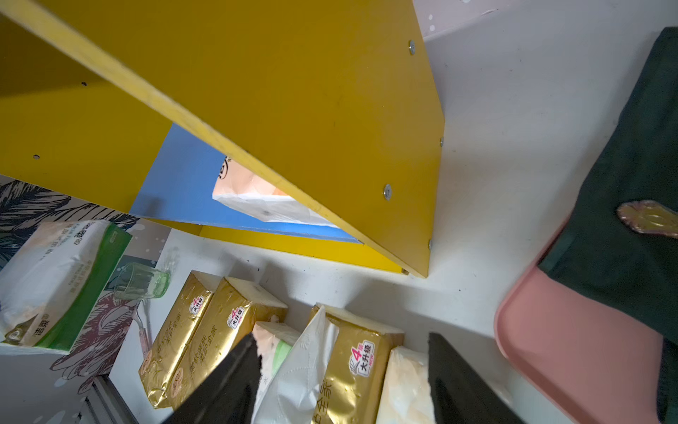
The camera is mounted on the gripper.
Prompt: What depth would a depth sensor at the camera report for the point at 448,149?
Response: 30.1 cm

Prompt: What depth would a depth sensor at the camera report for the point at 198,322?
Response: 34.0 cm

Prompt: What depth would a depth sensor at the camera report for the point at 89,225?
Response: 27.1 cm

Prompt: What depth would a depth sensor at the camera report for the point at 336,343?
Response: 21.1 cm

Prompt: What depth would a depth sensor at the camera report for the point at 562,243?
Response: 18.8 cm

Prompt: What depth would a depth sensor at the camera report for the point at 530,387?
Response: 19.2 cm

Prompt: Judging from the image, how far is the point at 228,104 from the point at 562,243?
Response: 24.7 cm

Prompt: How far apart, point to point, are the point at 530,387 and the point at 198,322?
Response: 38.7 cm

